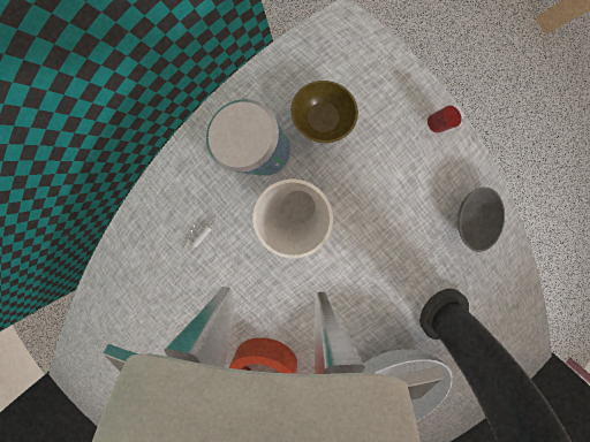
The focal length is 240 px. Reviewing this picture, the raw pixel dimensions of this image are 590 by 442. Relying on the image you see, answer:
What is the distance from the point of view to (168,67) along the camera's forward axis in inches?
19.43

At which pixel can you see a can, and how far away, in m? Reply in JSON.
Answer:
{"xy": [247, 138], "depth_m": 0.191}

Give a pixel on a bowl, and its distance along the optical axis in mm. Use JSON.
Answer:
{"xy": [324, 112], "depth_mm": 293}

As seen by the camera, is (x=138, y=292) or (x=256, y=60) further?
(x=138, y=292)

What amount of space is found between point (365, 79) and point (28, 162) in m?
0.727

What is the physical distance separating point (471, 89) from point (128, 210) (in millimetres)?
1408

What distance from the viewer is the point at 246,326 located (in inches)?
13.98

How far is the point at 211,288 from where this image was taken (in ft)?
1.142

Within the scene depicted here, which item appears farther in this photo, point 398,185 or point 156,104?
point 156,104

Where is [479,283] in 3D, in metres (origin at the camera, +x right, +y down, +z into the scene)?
(0.319, 0.108, 0.320)

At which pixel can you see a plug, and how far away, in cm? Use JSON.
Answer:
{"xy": [203, 234], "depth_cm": 32.5}

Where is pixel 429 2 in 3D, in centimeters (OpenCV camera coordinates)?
(72.1, -117.3, 76.3)

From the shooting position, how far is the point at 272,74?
0.958ft

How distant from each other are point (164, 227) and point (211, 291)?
125mm

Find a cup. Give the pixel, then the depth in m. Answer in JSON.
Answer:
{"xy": [293, 219], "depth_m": 0.319}

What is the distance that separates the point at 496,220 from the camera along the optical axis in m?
0.282

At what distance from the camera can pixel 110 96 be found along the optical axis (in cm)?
40.9

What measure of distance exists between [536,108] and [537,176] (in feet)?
1.385

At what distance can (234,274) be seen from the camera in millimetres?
341

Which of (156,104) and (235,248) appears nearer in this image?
(235,248)

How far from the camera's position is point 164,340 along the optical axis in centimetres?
37.6

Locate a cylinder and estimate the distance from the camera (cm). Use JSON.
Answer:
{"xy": [444, 119], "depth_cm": 24.3}
